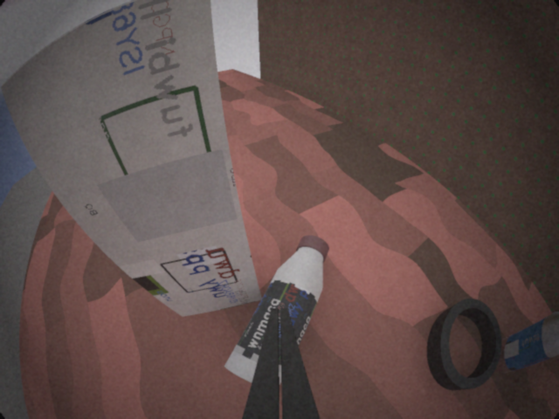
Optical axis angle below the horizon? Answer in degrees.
47
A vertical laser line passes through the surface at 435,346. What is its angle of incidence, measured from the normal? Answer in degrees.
90
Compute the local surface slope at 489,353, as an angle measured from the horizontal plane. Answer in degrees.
90
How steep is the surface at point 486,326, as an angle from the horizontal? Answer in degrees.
90
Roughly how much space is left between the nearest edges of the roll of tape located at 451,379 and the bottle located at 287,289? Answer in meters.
0.126
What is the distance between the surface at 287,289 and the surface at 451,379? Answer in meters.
0.177
